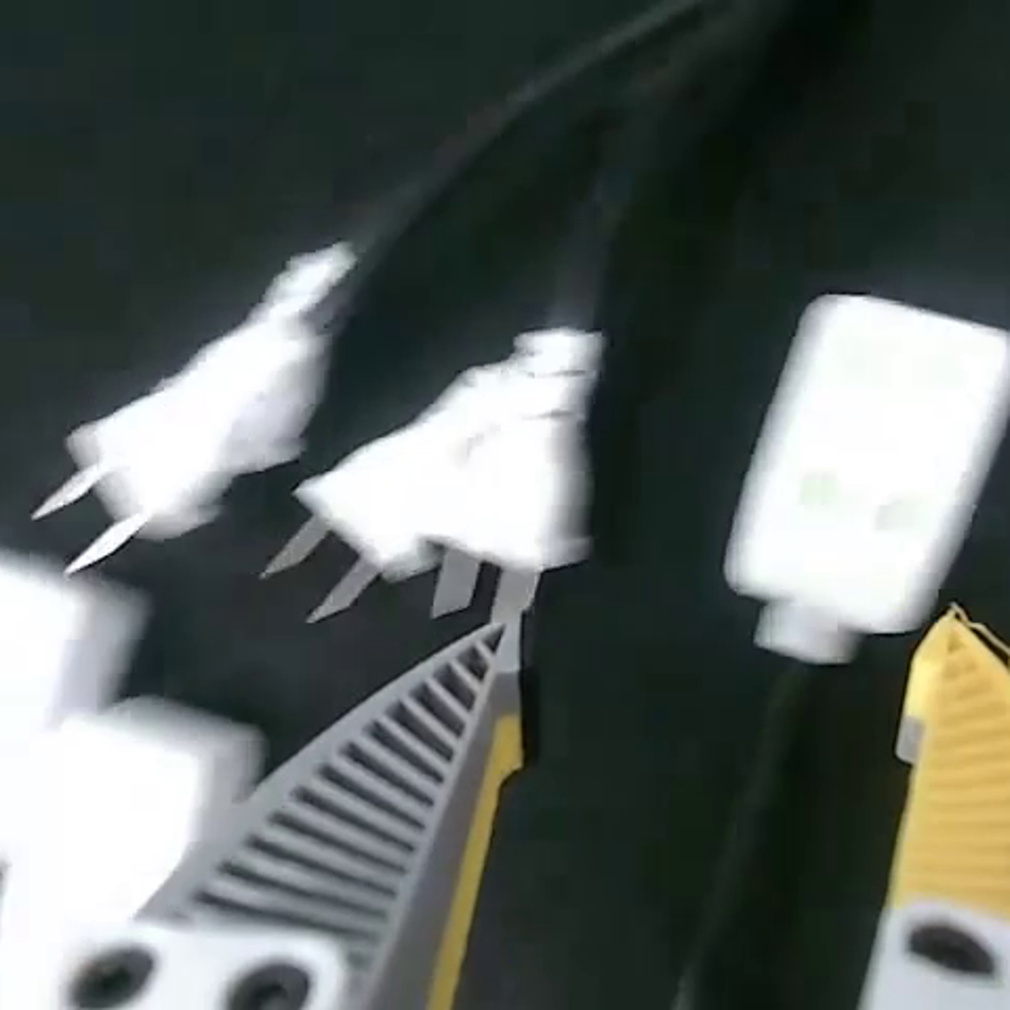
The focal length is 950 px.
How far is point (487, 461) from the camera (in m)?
0.172
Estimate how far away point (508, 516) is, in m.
0.167
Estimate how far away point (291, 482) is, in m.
0.190
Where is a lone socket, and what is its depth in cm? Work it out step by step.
Pixel: (876, 461)
Endpoints: (801, 659), (926, 310)
Apparent size = √((926 − 801)² + (659 − 310)²) = 371 px
Actual size ≈ 6.2 cm
Depth = focal length × actual size / apparent size = 950 × 6.2 / 371 = 15.9 cm
